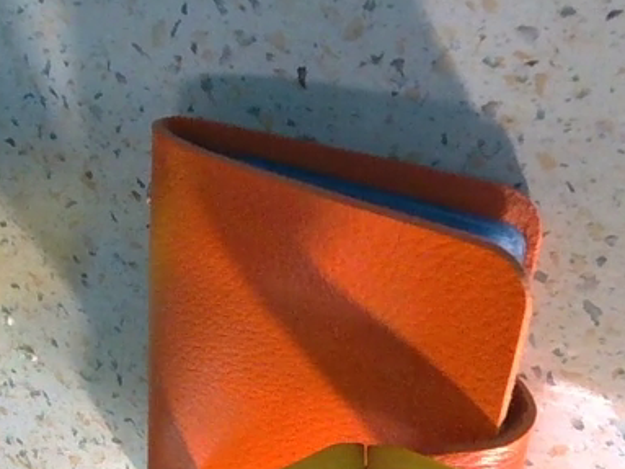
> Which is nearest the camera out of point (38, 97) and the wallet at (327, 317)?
The wallet at (327, 317)
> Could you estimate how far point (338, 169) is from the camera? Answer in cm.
11.0 cm
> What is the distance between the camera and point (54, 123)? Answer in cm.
14.2 cm
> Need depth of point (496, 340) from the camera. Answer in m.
0.093 m
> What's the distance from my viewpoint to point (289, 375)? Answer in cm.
11.2 cm
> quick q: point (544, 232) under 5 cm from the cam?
No
